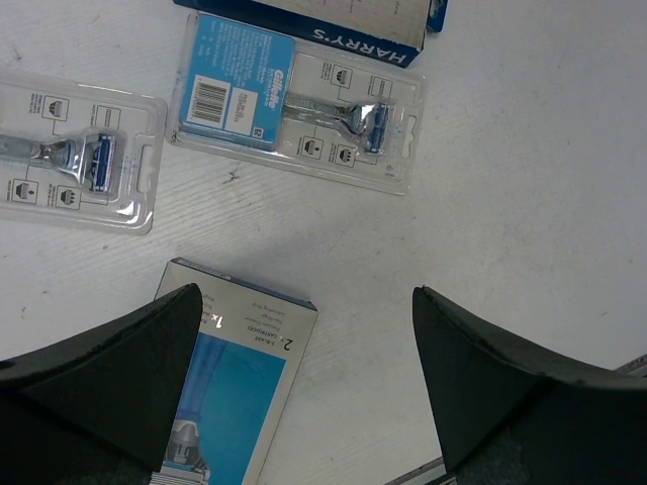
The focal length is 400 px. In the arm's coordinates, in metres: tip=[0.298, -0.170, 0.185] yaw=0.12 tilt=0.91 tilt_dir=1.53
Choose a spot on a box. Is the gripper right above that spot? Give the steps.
Box: at (257, 328)
Going straight down, the gripper lands at: (275, 269)
Offset right in the picture ≈ -0.015 m
Offset up in the picture ≈ -0.041 m
Picture right, in the arm's axes = (cos(yaw), sin(yaw)) = (cos(0.12), sin(0.12)) = (0.993, 0.120)
Picture up, in the arm's axes = (-sin(yaw), cos(yaw)) = (-0.120, 0.993)
Move = offset right × picture right + offset up × picture up = -0.015 × (0.993, 0.120) + (-0.041) × (-0.120, 0.993) = (-0.010, -0.043) m
New position = tip + move = (0.298, -0.170) + (-0.010, -0.043) = (0.288, -0.213) m
Length of the move = √((-0.010)² + (-0.043)²) = 0.044 m
Lined up (within 0.02 m)? 0.044 ≥ 0.02, so no
